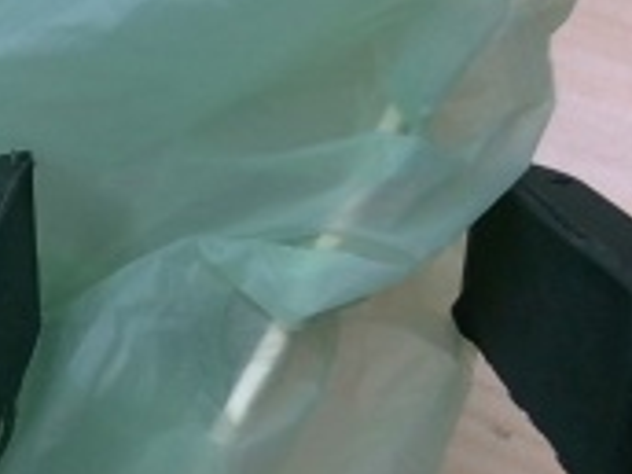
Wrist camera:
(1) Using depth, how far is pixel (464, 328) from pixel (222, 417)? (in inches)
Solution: 1.6
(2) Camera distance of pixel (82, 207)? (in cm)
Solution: 10.1
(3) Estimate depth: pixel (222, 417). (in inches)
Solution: 3.7
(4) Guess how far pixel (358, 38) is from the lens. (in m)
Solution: 0.090
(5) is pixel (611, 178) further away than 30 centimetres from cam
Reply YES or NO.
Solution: NO
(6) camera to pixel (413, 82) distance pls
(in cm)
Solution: 9.2
